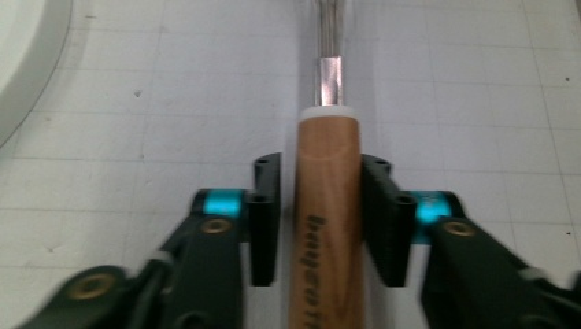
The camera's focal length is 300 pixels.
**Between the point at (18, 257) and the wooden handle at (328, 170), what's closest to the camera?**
the wooden handle at (328, 170)

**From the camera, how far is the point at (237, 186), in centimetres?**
around 11.4 cm

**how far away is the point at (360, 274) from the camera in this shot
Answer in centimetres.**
around 8.0 cm

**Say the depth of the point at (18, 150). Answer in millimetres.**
around 114 mm

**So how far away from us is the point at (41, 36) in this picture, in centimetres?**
around 11.7 cm

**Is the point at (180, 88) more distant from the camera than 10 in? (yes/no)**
no

